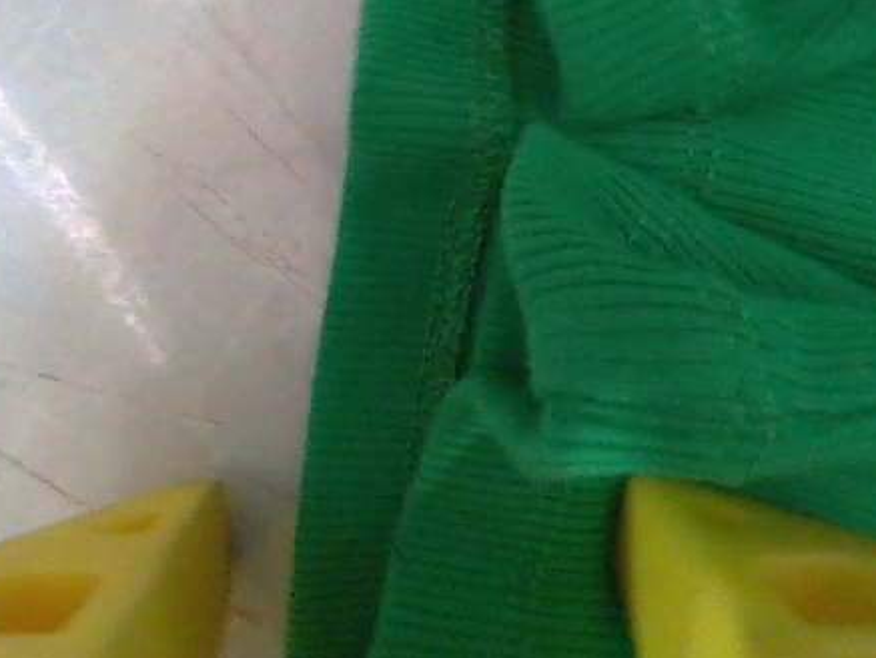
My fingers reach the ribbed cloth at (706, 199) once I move 30 millimetres to the right, 37 millimetres up and 9 millimetres forward.
